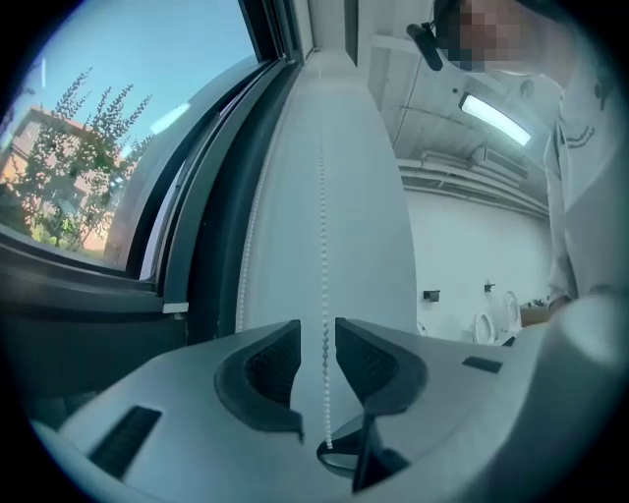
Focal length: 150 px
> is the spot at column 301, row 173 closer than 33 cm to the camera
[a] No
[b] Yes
b
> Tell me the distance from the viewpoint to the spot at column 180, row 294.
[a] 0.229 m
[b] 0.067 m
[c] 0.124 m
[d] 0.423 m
c
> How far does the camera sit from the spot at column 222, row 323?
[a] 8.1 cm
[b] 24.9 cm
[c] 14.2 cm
c
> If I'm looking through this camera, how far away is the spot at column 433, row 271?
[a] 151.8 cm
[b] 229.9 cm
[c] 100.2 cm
a
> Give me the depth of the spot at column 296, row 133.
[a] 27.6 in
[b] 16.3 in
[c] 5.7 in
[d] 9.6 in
d
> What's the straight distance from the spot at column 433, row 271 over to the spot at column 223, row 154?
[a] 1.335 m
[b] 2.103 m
b
